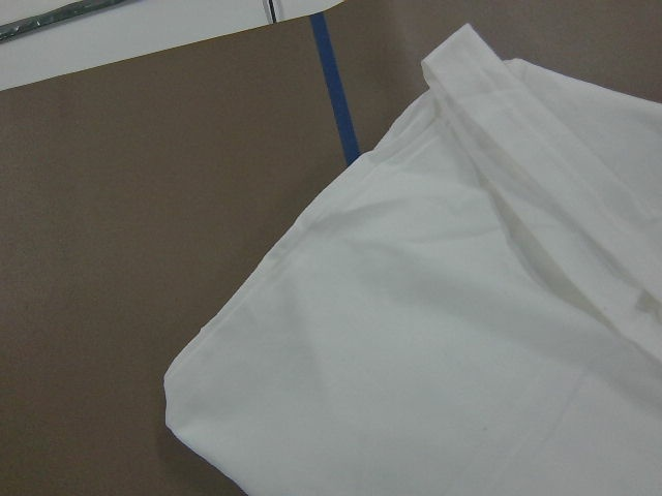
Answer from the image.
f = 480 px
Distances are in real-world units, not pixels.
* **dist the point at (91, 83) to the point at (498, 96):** 282 mm.
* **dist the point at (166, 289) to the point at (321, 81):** 174 mm.
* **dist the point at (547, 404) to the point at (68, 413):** 274 mm.
